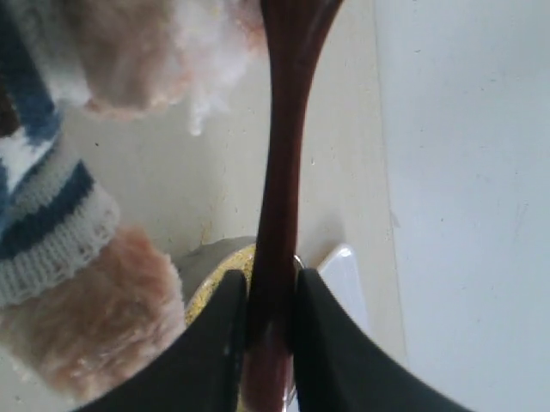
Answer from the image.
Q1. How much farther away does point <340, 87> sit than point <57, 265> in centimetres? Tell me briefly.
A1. It's 32.4 centimetres farther away.

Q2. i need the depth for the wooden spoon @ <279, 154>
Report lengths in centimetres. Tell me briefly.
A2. It's roughly 10.5 centimetres from the lens.

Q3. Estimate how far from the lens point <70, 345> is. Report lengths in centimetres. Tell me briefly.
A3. That's 10.9 centimetres.

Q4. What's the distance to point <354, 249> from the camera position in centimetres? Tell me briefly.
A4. Around 50.0 centimetres.

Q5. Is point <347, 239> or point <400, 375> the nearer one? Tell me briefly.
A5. Point <400, 375> is nearer.

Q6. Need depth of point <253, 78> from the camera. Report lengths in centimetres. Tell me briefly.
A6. About 33.1 centimetres.

